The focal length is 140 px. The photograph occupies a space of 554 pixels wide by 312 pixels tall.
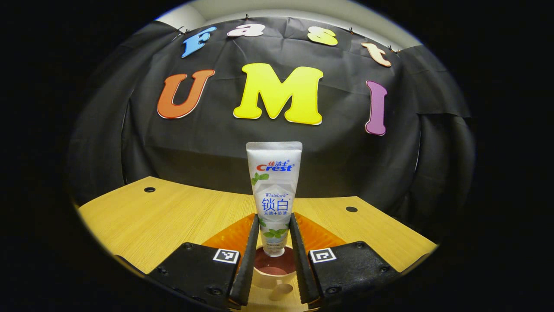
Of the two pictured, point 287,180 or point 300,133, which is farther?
point 300,133

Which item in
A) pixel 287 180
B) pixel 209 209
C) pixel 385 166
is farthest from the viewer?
pixel 385 166

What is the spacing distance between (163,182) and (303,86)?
2.612ft

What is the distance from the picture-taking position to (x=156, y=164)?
1.601 ft

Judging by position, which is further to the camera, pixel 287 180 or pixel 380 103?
pixel 380 103

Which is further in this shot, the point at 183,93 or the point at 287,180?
the point at 183,93

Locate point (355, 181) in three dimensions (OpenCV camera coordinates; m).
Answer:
(0.386, 0.125, 0.588)

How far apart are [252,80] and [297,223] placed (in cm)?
58.1

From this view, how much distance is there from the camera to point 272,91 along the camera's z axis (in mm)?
494

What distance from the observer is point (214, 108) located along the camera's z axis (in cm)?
49.0

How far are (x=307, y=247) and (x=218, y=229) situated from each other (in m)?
0.334

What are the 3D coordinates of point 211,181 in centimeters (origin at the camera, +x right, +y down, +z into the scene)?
(-27.8, 11.1, 55.0)

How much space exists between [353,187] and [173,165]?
0.866 meters

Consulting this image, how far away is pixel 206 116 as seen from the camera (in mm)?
490

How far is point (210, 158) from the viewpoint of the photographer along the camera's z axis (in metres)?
0.525

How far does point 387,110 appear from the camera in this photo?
0.486 m

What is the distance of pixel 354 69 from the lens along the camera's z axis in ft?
1.583

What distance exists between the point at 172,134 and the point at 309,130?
0.588 m

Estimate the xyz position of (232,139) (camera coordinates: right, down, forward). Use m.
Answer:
(-0.171, -0.087, 0.521)

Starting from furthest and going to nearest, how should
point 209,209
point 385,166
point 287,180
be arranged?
point 385,166 > point 209,209 > point 287,180

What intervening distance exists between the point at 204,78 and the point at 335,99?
592mm

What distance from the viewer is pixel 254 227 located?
111 mm

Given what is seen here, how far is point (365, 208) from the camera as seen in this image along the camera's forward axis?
49.7 centimetres
